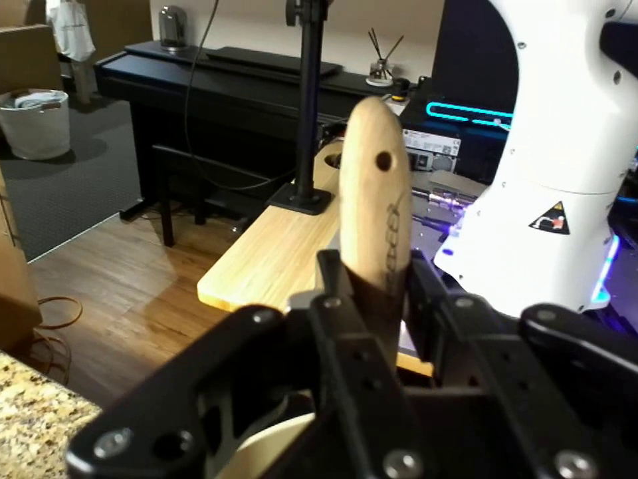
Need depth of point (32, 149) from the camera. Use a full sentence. Point (32, 149) lies at roughly 271 cm from the camera.
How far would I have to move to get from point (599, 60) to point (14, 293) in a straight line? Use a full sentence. Point (599, 60) and point (14, 293) are 158 cm apart.
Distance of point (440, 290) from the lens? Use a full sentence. Point (440, 290) is at a depth of 14 cm.
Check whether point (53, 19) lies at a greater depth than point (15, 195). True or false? True.
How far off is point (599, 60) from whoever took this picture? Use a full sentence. In this image, the depth of point (599, 60) is roughly 43 cm.
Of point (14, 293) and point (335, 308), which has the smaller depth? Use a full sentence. Point (14, 293) and point (335, 308) differ in depth, and the closer of them is point (335, 308).
